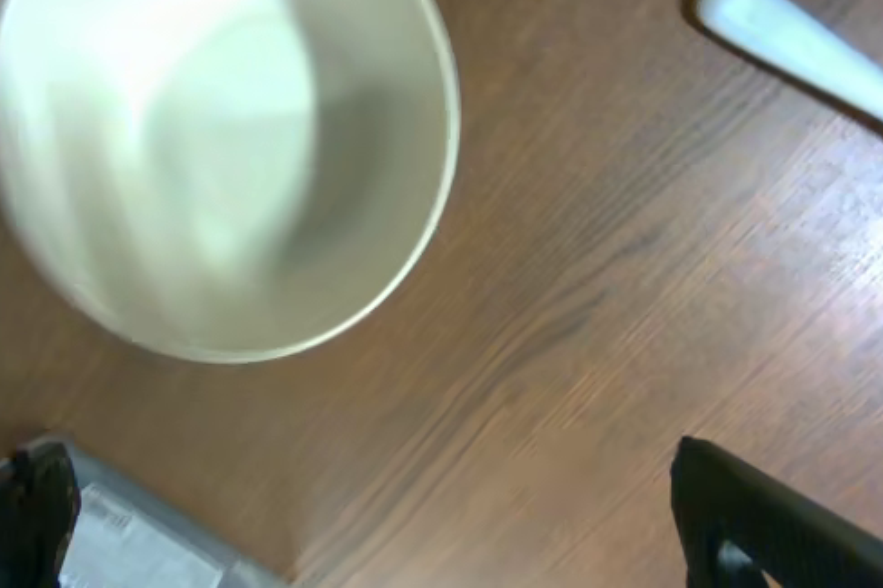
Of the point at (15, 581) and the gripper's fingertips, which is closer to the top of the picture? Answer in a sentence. The gripper's fingertips are nearer the top of the picture than the point at (15, 581).
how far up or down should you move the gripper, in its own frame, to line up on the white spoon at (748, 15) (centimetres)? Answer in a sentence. In the eye-in-hand camera, the up/down gap between the gripper's aim and the white spoon at (748, 15) is 6.4 cm up.
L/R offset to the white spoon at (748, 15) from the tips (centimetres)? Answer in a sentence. The left-right offset of the white spoon at (748, 15) with respect to the end effector is 14.8 cm right.
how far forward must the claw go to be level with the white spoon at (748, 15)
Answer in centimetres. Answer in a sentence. The white spoon at (748, 15) lies ahead of the gripper tips, along the gripper axis, by 17.1 cm.
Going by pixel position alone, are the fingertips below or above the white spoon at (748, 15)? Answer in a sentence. The fingertips appear below the white spoon at (748, 15) in the image.
